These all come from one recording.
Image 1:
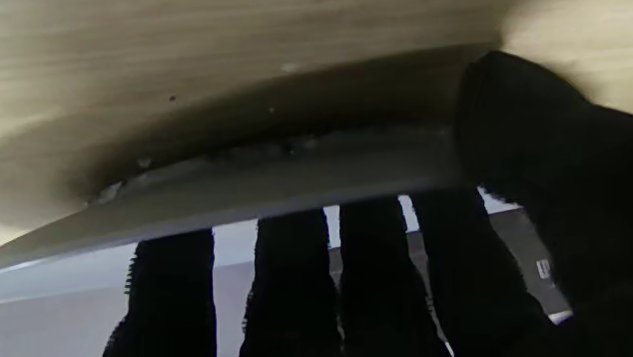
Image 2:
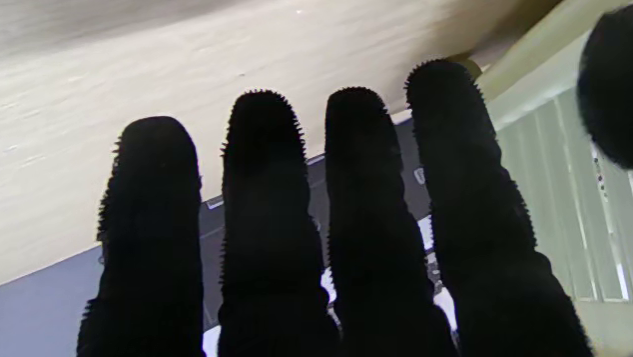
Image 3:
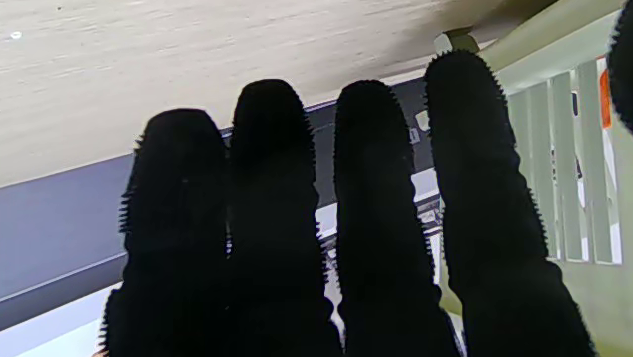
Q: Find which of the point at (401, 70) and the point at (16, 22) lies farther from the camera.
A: the point at (401, 70)
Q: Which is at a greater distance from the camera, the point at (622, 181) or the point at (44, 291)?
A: the point at (44, 291)
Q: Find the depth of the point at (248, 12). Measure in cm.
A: ~24.4 centimeters
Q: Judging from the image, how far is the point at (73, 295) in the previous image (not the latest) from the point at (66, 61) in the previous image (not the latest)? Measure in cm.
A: ~49.9 centimeters
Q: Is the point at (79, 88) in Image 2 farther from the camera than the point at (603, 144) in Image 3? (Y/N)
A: N
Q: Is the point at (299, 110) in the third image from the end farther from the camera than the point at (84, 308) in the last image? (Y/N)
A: N
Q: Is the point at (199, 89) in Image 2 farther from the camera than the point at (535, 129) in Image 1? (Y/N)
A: Y
